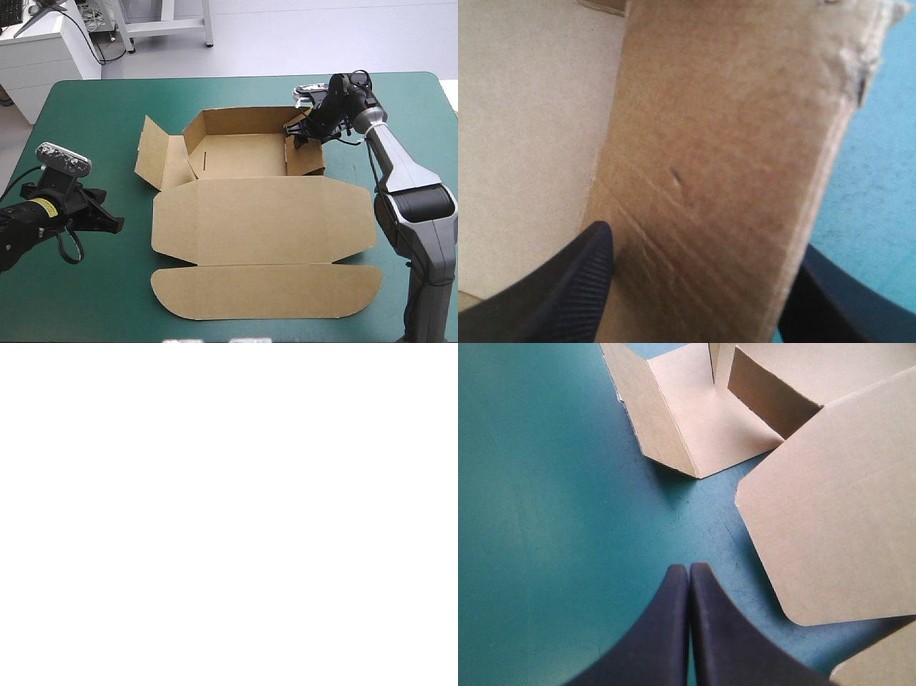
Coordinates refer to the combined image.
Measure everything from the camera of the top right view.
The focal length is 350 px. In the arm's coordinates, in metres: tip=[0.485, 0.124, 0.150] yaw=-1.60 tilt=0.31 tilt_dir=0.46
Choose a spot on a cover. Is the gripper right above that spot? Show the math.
Cover: at (719, 136)
Going straight down, the gripper lands at: (689, 247)
Offset right in the picture ~ 0.011 m
Offset up in the picture ~ 0.040 m
Picture right, in the arm's axes = (cos(yaw), sin(yaw)) = (cos(-1.60), sin(-1.60)) = (-0.029, -1.000)
Picture up, in the arm's axes = (-sin(yaw), cos(yaw)) = (1.000, -0.029)
Move = offset right * picture right + offset up * picture up = 0.011 * (-0.029, -1.000) + 0.040 * (1.000, -0.029) = (0.040, -0.012) m
Target = tip + move = (0.485, 0.124) + (0.040, -0.012) = (0.525, 0.112) m
Length of the move = sqrt(0.040**2 + (-0.012)**2) = 0.042 m
Lined up (within 0.02 m)? 0.042 >= 0.02, so no
